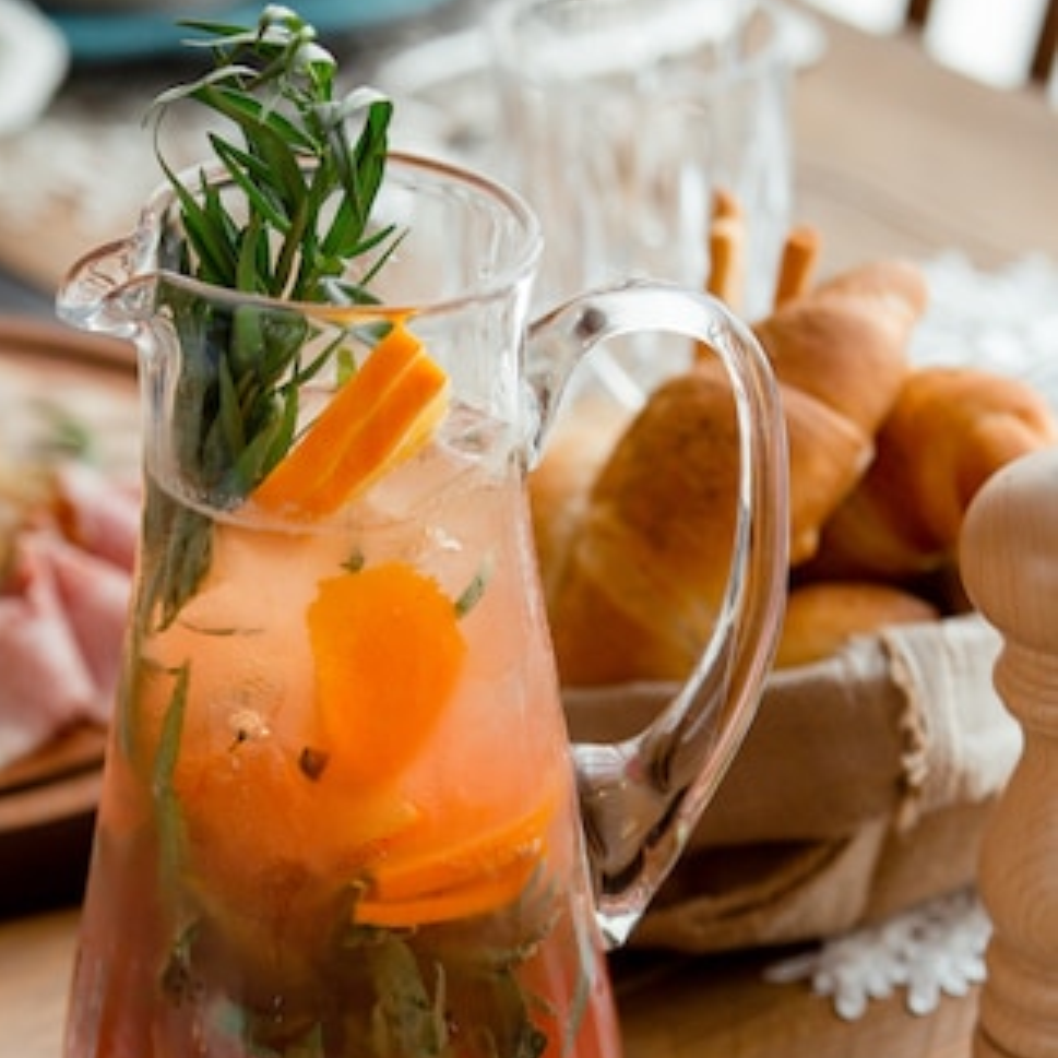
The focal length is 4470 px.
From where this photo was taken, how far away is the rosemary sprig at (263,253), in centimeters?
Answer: Approximately 89.0 centimeters.
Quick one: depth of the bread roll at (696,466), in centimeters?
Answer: Approximately 105.1 centimeters.
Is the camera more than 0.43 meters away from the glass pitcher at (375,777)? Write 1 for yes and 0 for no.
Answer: 1
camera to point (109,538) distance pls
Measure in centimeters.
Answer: Approximately 121.8 centimeters.
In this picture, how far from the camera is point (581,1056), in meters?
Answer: Approximately 0.954 meters.
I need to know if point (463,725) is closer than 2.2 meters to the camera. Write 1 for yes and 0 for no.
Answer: 1
